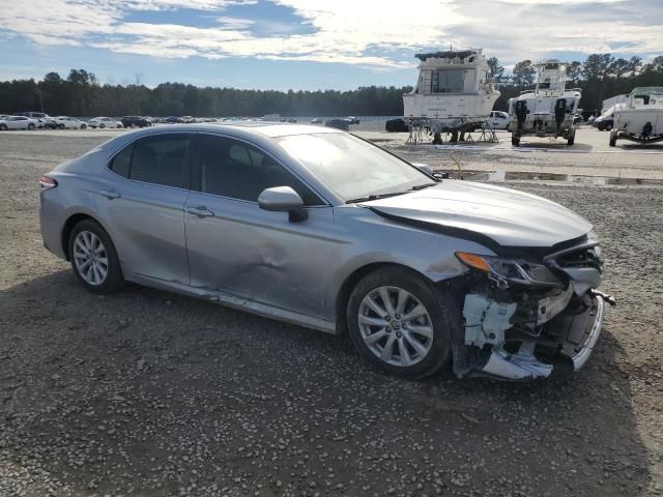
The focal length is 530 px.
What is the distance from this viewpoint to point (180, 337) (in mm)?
4078

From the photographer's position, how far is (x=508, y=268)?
304 centimetres

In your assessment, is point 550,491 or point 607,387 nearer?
point 550,491

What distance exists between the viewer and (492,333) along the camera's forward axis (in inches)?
121

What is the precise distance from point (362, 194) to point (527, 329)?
144cm

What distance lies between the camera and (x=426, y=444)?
9.04 feet

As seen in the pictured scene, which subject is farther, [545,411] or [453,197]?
[453,197]

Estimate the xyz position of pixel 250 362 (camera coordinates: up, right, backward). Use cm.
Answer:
(-79, -56, -366)

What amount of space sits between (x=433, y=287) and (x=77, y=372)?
2.41 meters

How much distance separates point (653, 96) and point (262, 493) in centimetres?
2613

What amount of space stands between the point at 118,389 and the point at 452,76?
28404mm

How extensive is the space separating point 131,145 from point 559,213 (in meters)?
3.62

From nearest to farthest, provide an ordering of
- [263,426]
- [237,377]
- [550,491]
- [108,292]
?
[550,491]
[263,426]
[237,377]
[108,292]

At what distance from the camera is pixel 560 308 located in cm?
337

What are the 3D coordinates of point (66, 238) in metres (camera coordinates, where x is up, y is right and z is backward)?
(0.09, -2.53, -5.09)

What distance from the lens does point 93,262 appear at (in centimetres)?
487

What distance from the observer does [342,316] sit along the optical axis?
11.8 feet

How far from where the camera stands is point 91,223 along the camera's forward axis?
4820mm

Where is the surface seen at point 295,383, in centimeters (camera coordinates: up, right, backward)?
(-86, -23, -338)

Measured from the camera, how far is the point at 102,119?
241ft

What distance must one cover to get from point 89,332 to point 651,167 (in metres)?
14.9

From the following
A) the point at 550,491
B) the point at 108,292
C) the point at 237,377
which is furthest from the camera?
the point at 108,292
